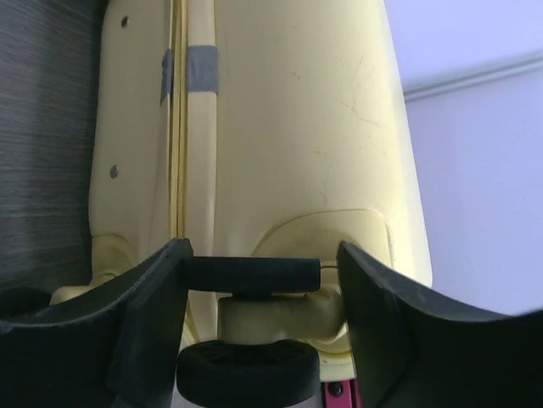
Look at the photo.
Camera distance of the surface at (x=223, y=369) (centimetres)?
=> 10.2 cm
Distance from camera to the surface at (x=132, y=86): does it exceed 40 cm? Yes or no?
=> no
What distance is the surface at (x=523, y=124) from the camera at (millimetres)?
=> 724 mm
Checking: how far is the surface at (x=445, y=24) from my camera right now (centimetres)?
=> 55.7 cm
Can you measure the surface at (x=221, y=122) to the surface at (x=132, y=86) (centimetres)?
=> 9.1 cm
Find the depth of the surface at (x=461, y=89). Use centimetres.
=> 77.3 cm
